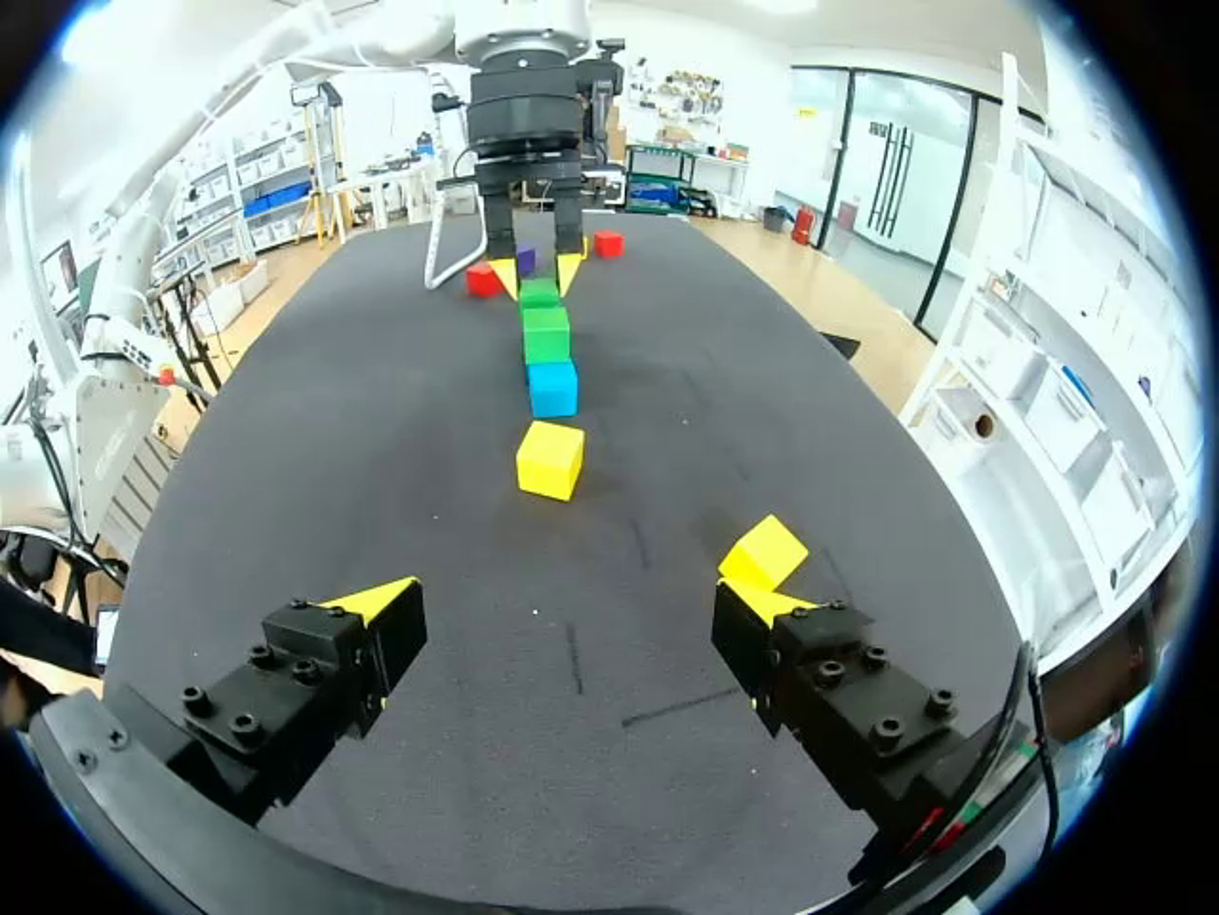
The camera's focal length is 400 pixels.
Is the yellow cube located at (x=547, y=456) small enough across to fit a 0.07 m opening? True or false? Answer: true
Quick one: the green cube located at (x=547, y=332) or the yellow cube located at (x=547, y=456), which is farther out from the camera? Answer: the green cube
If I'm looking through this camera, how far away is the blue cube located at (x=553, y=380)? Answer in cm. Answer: 26 cm
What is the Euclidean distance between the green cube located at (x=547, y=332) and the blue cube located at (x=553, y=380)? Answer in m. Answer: 0.03 m
